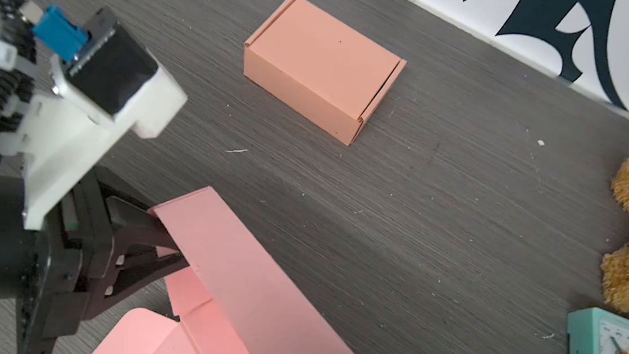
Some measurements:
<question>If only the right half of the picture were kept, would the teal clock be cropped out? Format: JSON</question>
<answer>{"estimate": "no"}</answer>
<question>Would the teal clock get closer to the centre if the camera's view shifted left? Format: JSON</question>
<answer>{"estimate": "no"}</answer>
